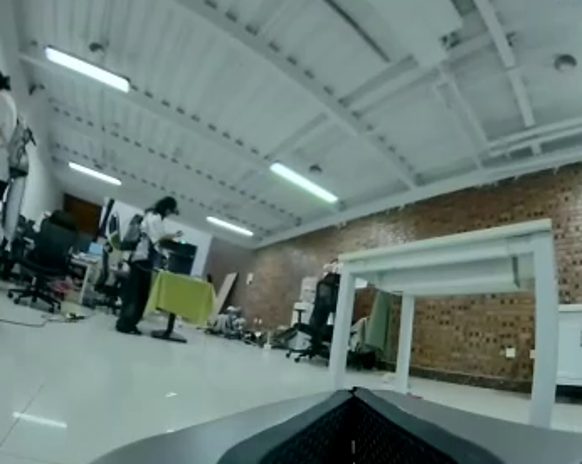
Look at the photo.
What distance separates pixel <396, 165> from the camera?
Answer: Roughly 3.28 m from the viewpoint.
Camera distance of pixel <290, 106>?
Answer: Close to 3.06 m.
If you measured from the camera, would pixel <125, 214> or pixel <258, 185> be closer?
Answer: Should be pixel <258, 185>.
